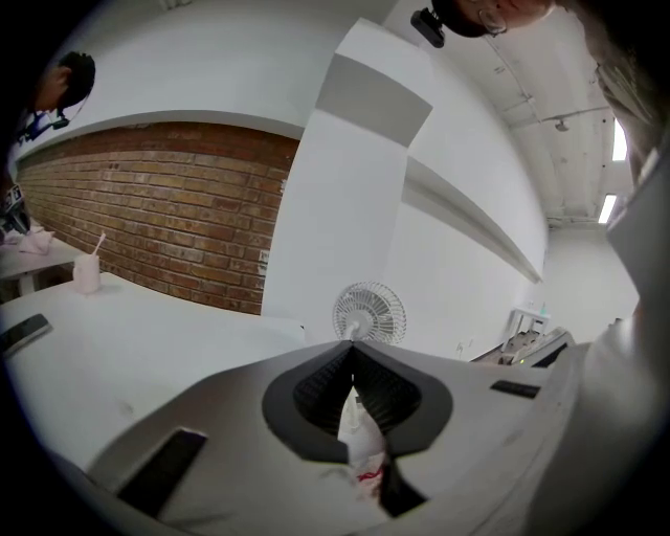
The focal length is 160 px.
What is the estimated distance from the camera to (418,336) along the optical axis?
941mm

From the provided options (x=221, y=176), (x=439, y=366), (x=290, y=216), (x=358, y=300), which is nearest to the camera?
(x=439, y=366)

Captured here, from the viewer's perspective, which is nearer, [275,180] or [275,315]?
[275,315]

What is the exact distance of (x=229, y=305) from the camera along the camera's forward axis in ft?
1.902

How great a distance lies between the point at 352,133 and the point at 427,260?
2.495ft

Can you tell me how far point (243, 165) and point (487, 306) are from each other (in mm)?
2176

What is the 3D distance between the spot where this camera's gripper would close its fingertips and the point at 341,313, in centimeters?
17.8

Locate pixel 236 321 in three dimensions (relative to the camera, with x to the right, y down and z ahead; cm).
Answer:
(-29.2, 15.8, 35.7)

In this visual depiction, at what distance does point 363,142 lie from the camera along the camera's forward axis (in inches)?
19.16

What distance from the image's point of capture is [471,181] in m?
0.738

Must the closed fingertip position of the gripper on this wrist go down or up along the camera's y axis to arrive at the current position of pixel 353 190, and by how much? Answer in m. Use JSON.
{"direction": "up", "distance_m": 0.296}

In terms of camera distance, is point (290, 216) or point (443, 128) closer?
point (290, 216)

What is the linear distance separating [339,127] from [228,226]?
0.566 m

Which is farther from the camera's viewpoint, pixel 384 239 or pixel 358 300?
pixel 384 239

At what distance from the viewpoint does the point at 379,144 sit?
1.659 ft

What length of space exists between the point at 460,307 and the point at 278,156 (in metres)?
1.516

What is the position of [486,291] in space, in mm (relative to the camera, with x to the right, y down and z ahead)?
(1345, 277, 1207)

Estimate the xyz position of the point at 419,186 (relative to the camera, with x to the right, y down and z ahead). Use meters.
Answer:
(0.415, -0.430, 0.799)

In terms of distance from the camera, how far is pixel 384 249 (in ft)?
1.854

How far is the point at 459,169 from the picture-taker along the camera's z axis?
69.0cm

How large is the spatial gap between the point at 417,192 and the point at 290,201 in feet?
2.297

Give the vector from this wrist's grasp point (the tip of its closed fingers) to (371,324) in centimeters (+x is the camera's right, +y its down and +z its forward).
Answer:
(3.5, 4.9, 14.3)

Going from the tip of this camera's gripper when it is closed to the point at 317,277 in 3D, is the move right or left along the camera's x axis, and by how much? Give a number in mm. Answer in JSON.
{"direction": "left", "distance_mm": 97}

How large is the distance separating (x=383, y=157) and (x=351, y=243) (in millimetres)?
350

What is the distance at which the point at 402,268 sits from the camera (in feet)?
2.701

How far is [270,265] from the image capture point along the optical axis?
1.478 ft

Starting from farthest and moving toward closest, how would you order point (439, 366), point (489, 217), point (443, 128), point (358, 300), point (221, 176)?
point (489, 217) > point (443, 128) > point (221, 176) > point (358, 300) > point (439, 366)
